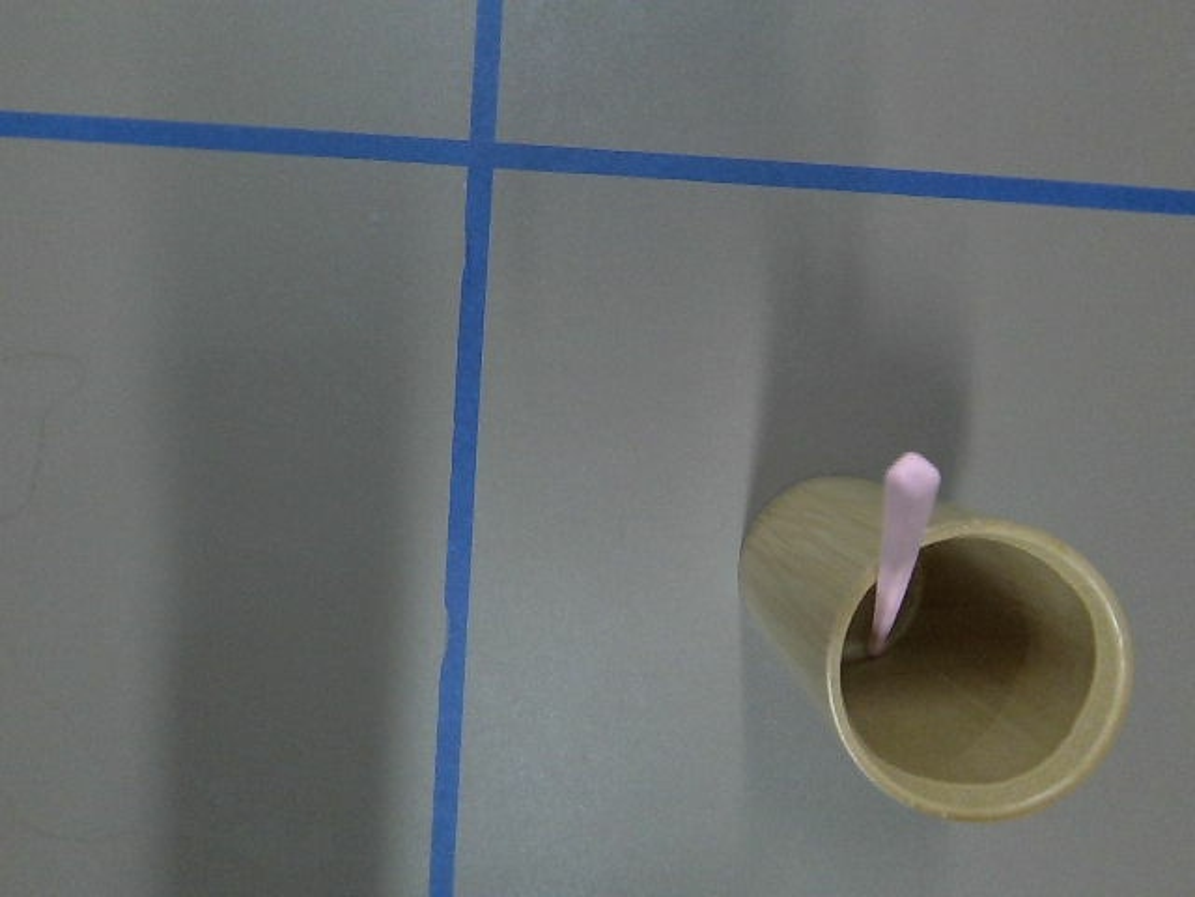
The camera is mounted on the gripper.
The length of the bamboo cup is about 125mm.
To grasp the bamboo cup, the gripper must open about 77mm.
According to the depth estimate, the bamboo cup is 273mm from the camera.
